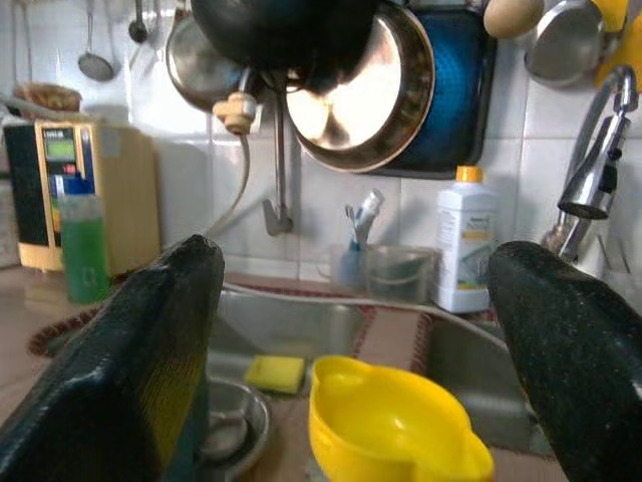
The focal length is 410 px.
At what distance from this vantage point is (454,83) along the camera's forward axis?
61.7cm

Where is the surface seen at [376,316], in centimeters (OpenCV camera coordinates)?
(8.6, 12.4, 61.5)

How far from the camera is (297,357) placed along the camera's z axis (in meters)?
0.732

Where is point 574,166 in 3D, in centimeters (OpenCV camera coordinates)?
(37.9, -10.4, 59.7)

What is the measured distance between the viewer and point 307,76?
2.171 feet

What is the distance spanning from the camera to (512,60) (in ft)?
2.093

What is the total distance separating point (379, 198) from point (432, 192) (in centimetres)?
11.6

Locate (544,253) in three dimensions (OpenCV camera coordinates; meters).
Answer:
(0.049, 0.004, 0.088)

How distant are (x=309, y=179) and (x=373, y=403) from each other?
51.4cm

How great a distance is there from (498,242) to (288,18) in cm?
48.7

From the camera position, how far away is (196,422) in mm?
292

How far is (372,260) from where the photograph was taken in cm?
65.7

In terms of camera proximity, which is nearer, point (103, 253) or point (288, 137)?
point (103, 253)

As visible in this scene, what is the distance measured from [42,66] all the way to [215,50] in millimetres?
527

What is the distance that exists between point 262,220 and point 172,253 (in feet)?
2.400

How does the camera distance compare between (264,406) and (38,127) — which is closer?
(264,406)

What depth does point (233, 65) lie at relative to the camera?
0.661 m

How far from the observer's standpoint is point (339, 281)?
0.719 metres

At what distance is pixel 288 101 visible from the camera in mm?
706

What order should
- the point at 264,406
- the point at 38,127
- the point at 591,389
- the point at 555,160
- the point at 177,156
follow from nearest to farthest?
1. the point at 591,389
2. the point at 264,406
3. the point at 555,160
4. the point at 38,127
5. the point at 177,156

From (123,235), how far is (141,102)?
300 millimetres

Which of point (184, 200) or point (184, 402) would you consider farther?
point (184, 200)

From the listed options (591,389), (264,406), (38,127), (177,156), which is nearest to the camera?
(591,389)
